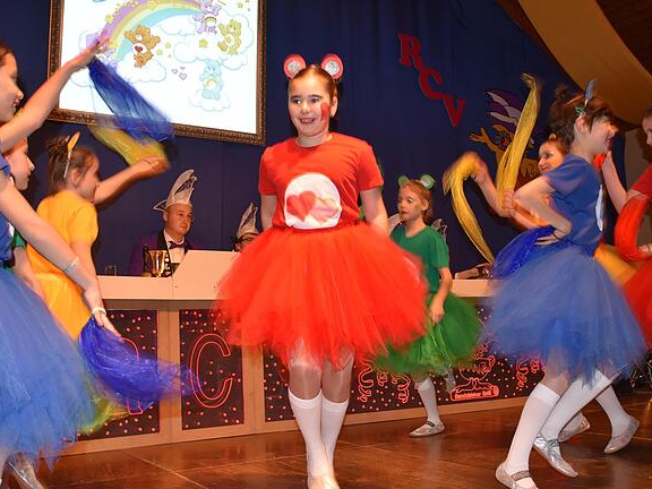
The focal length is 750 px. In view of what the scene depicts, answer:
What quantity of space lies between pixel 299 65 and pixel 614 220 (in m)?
6.63

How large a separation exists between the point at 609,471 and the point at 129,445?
2300 millimetres

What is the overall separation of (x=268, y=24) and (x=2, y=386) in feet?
16.1

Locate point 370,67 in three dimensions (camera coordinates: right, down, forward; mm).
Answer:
(397, -1573, 6611)

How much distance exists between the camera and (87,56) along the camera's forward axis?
1999mm

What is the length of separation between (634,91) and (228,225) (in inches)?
159

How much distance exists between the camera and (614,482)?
2622 mm

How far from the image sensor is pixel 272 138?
5993 mm

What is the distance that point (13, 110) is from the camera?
1936mm

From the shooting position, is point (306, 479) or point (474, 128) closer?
point (306, 479)

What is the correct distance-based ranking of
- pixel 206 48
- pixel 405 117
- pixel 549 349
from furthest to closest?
pixel 405 117 > pixel 206 48 > pixel 549 349

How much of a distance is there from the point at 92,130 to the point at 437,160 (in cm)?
322

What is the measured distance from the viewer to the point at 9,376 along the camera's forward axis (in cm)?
160

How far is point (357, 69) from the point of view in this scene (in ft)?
21.4

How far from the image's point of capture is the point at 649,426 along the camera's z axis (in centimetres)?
409

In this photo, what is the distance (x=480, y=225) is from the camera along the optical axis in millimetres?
7204

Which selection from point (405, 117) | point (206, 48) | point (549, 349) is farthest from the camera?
point (405, 117)

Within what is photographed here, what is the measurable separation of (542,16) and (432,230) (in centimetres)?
370

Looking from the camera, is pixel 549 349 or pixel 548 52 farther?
pixel 548 52

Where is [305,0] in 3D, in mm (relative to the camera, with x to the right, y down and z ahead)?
(-175, -2047, 6258)

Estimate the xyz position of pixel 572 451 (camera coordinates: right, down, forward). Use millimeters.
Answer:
(1128, 946, 3394)

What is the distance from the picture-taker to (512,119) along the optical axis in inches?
298

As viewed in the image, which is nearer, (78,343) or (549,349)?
(78,343)
